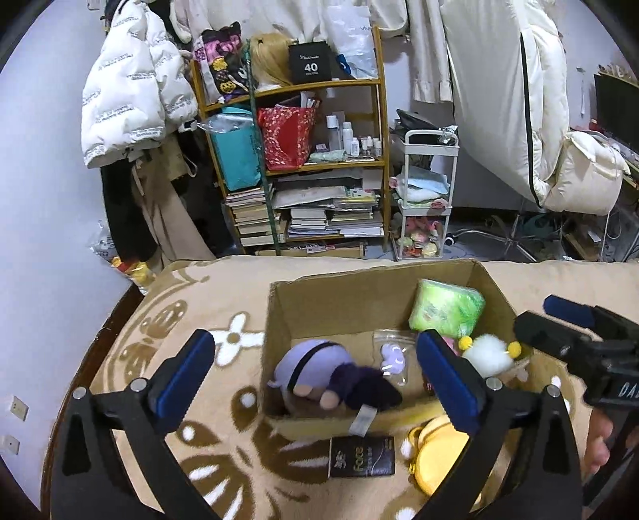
pixel column 288, row 411 distance from viewpoint	169 millimeters.
pixel column 368, row 69 distance from viewpoint	657 millimeters.
the cardboard box at column 315, row 299 distance from viewpoint	272 millimeters.
the patterned blanket at column 225, row 390 distance from viewpoint	264 millimeters.
